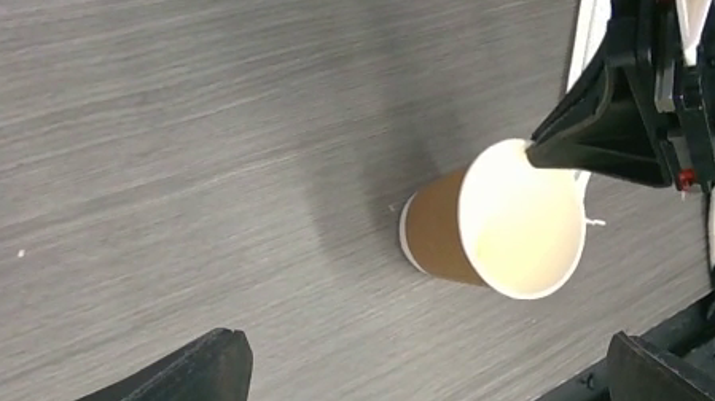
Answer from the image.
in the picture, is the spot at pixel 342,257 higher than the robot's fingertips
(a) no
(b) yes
b
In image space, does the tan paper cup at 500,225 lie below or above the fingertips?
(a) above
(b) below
a
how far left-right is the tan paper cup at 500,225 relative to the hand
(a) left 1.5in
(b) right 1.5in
b
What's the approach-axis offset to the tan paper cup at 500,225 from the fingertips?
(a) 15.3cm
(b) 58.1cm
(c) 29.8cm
a
